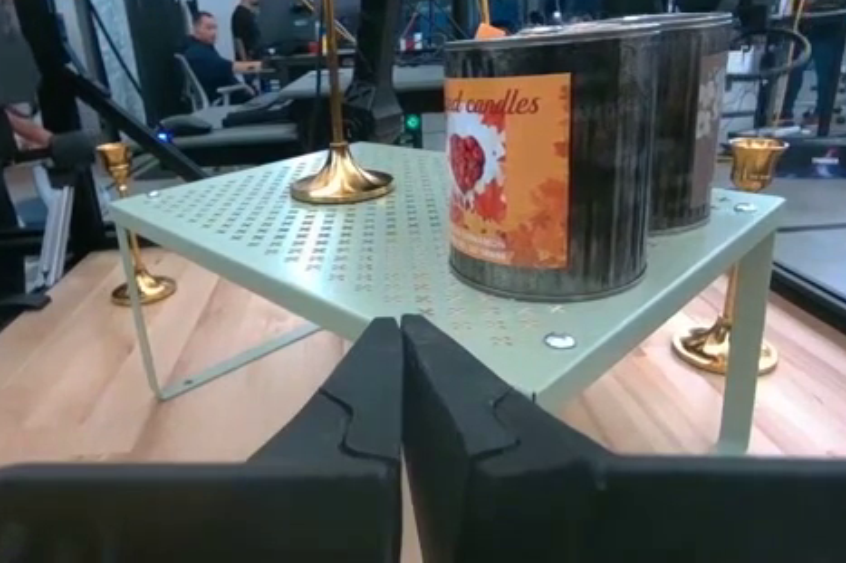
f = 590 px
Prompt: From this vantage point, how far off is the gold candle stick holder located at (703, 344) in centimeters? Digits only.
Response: 43.8

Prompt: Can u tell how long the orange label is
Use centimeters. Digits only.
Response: 6.3

